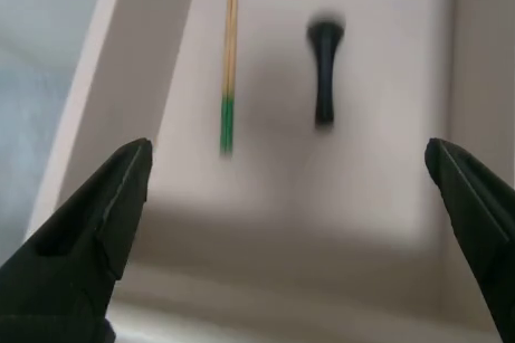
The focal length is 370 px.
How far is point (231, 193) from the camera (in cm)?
42.5
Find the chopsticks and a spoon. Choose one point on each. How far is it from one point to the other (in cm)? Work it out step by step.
Chopsticks: at (229, 68), depth ≈ 46.3 cm
Spoon: at (324, 68), depth ≈ 44.4 cm
Offset in the image plane ≈ 11.7 cm
Depth offset = 46.3 - 44.4 = 1.9 cm
Total distance = √(offset in the image plane² + depth offset²) = √(11.7² + 1.9²) = 11.9 cm
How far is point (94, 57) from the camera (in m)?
0.313
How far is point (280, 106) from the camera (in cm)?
44.9
